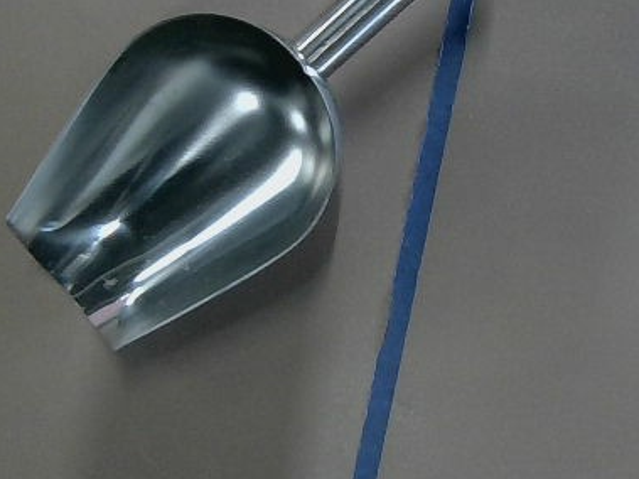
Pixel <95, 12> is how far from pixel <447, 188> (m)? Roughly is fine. 0.17
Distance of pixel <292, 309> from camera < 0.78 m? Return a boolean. true
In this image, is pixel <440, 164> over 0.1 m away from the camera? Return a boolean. true
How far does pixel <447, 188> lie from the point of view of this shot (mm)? 324
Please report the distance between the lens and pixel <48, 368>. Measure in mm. 354
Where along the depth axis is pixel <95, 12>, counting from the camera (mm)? 335
